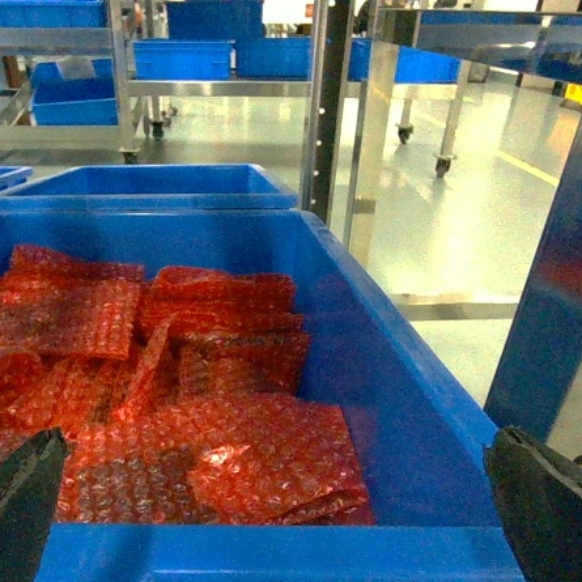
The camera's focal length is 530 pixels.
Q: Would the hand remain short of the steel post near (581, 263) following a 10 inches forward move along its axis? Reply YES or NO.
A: NO
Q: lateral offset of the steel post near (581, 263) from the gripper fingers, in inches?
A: Right by 5.4 inches
